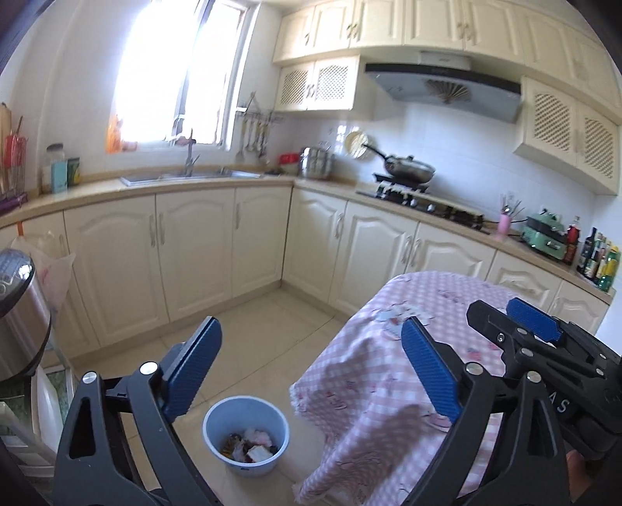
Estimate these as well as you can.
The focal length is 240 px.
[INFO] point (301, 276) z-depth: 1.611 meters
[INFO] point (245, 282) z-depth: 1.453 meters
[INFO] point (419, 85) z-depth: 1.073 meters
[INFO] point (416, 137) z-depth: 1.446 meters
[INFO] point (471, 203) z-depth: 1.313 meters
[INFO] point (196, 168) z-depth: 1.456 meters
